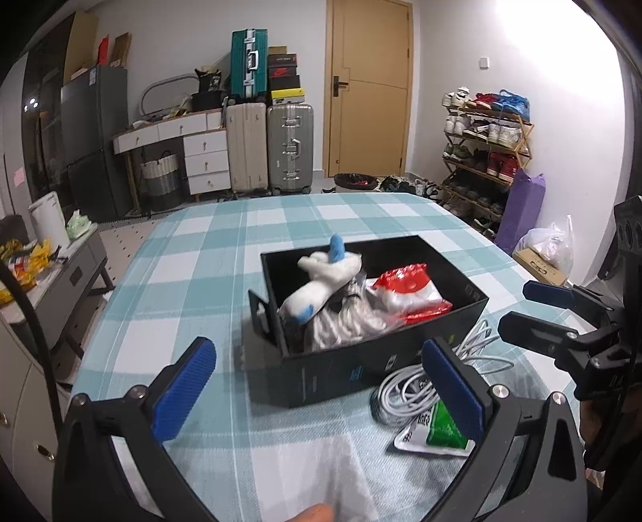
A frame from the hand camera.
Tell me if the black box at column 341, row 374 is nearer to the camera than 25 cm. Yes.
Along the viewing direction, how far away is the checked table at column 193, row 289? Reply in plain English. Maybe 28.6 cm.
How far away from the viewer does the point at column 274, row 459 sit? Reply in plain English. Roughly 13.5 cm from the viewpoint.
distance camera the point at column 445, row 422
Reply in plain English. 13.9 cm, roughly.
